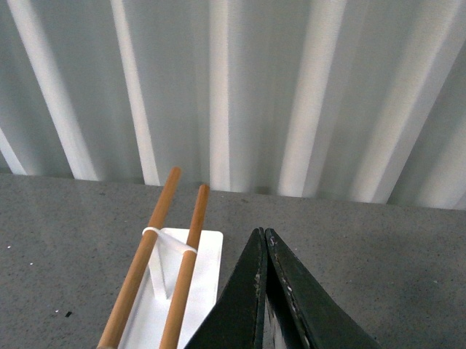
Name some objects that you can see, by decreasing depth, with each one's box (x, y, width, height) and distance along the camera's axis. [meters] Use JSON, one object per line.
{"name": "white curtain", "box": [0, 0, 466, 209], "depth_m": 0.493}
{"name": "wooden stick", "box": [159, 185, 50, 164], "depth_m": 0.230}
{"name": "wooden stick", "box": [98, 167, 83, 182], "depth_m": 0.206}

